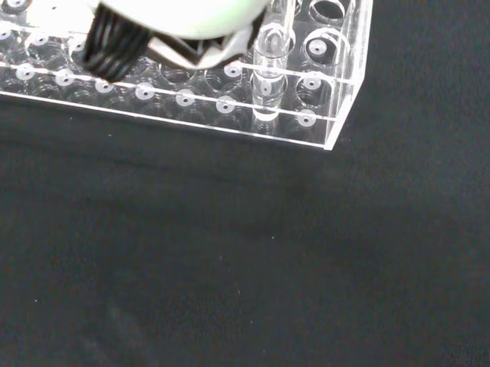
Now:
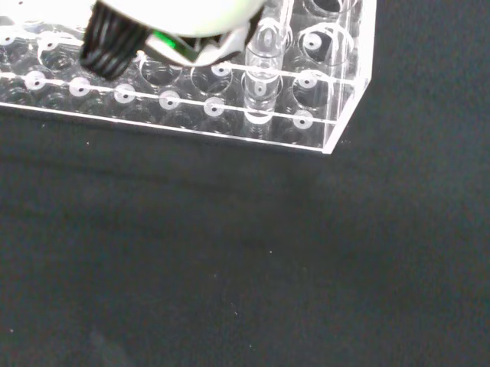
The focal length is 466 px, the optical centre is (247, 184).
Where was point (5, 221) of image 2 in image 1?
[33, 202]
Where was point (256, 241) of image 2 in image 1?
[259, 228]
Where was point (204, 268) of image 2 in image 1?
[211, 251]
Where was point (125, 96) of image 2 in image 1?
[145, 94]
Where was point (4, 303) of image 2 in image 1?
[30, 275]
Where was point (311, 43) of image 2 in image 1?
[316, 49]
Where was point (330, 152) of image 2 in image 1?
[331, 148]
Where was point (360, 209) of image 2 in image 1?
[357, 202]
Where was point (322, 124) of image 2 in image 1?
[324, 121]
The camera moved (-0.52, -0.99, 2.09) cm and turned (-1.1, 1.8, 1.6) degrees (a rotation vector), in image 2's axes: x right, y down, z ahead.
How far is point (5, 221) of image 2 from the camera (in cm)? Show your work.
Match in image 1: (33, 202)
Lens distortion: small
Without the rotation = (33, 202) rotated by (1.1, -1.8, -1.6) degrees = (16, 200)
Disparity in y = 200 - 221 = -21 px
Pixels from centre = 200 - 184 = 16 px
Depth = (focal length × move down - pixels from centre × move ahead) / disparity = (466 × (-0.99) - 16 × 2.09) / (-21) = (-461.34 - 33.44) / (-21) = -494.78 / (-21) = 23.6 cm
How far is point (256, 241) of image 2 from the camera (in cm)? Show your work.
Match in image 1: (259, 228)
Lens distortion: small
Without the rotation = (259, 228) rotated by (1.1, -1.8, -1.6) degrees = (245, 219)
Disparity in y = 219 - 241 = -22 px
Pixels from centre = 219 - 184 = 35 px
Depth = (focal length × move down - pixels from centre × move ahead) / disparity = (466 × (-0.99) - 35 × 2.09) / (-22) = (-461.34 - 73.15) / (-22) = -534.49 / (-22) = 24.3 cm
